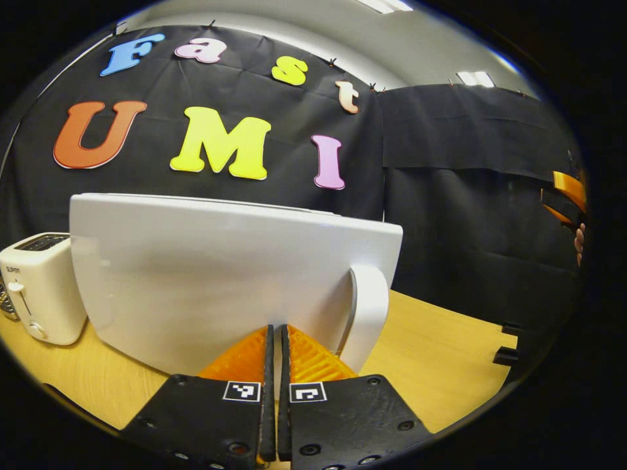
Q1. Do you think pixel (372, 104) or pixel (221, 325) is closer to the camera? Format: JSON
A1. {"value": "pixel (221, 325)"}

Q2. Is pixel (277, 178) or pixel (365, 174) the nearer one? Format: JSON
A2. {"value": "pixel (277, 178)"}

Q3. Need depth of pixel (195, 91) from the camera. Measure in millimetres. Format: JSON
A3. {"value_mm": 497}

